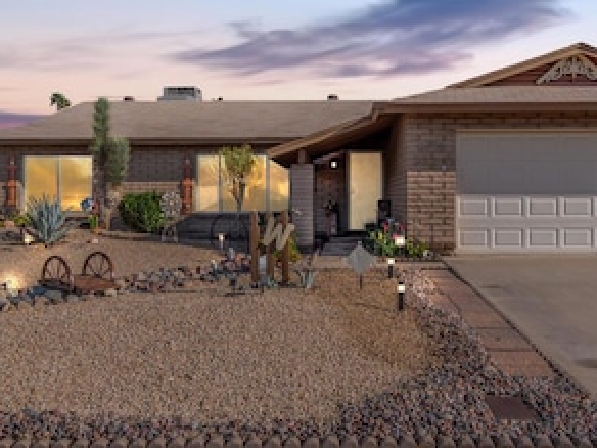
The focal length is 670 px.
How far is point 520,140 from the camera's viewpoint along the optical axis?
555 inches

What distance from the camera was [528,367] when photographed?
6.21 meters

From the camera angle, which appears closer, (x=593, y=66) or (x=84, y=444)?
(x=84, y=444)

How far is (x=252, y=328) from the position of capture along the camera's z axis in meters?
7.62

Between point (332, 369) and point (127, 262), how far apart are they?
9.03 m

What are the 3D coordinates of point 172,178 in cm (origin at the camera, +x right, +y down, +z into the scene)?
(-380, -138, 2079)

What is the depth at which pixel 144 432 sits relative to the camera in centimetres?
491

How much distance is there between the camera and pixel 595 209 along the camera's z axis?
13950mm

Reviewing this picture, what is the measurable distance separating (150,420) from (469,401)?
96.8 inches

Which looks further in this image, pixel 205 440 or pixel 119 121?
pixel 119 121

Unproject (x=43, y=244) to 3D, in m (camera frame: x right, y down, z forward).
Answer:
(-6.18, 0.49, 16.87)

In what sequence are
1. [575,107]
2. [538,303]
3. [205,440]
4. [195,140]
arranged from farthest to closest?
1. [195,140]
2. [575,107]
3. [538,303]
4. [205,440]

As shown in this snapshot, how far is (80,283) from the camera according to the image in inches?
406

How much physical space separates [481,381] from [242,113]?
61.5ft

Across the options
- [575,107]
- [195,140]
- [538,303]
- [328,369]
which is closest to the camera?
[328,369]

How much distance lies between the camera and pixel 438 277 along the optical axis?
37.4ft

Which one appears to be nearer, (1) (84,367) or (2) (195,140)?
(1) (84,367)

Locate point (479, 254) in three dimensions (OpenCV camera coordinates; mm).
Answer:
(3803, 639, 13907)

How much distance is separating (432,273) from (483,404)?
669cm

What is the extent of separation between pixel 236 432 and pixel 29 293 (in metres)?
6.49

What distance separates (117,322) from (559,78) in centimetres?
1219

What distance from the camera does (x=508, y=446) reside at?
4499 mm

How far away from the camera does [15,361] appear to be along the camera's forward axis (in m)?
6.70
